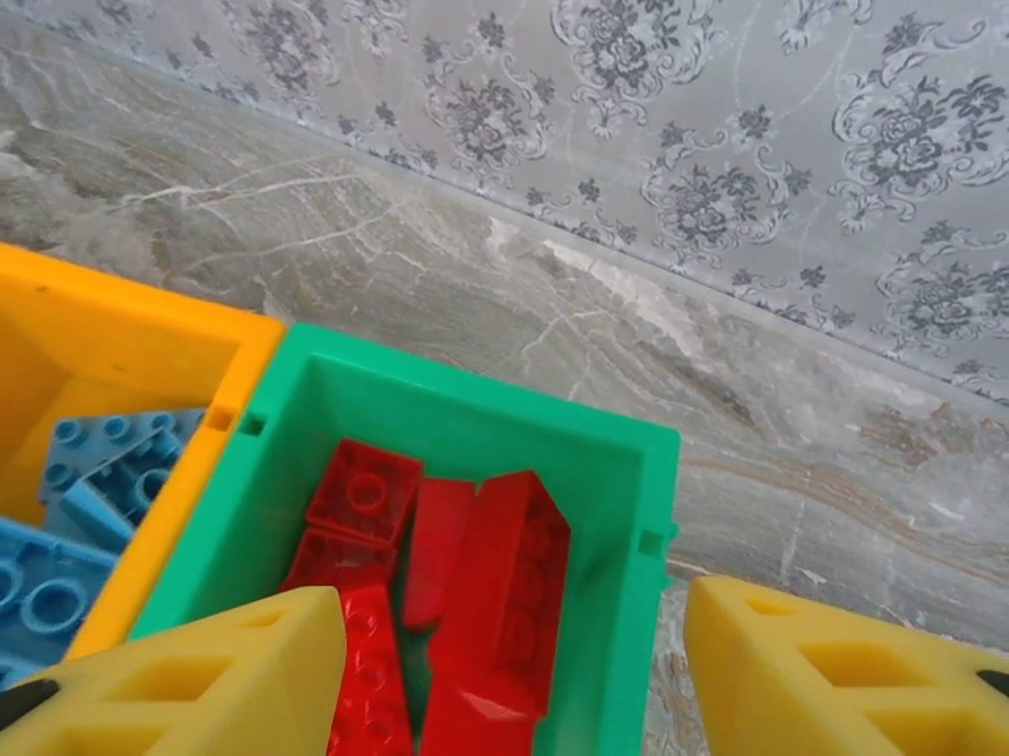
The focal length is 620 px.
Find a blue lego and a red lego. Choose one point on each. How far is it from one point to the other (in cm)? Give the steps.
Blue lego: pixel (54, 575), depth ≈ 18.6 cm
Red lego: pixel (439, 520), depth ≈ 20.4 cm
Difference in the image plane ≈ 11.7 cm
Depth difference = 20.4 - 18.6 = 1.8 cm
Distance = √(difference in the image plane² + depth difference²) = √(11.7² + 1.8²) = 11.8 cm
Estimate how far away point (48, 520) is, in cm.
20.5
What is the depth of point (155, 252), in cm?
28.8
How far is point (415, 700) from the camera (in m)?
0.198
